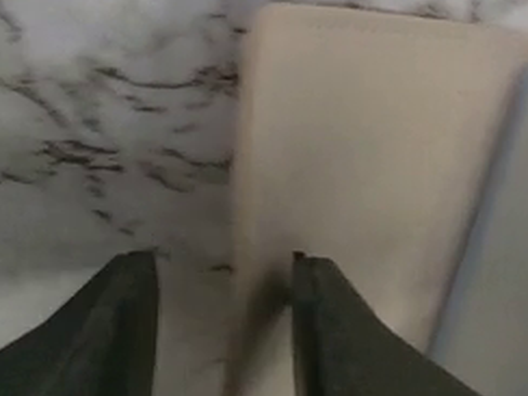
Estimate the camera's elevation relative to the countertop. 5.4 inches
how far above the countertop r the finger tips 0.7 inches
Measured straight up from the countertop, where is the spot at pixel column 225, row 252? 0.0 inches
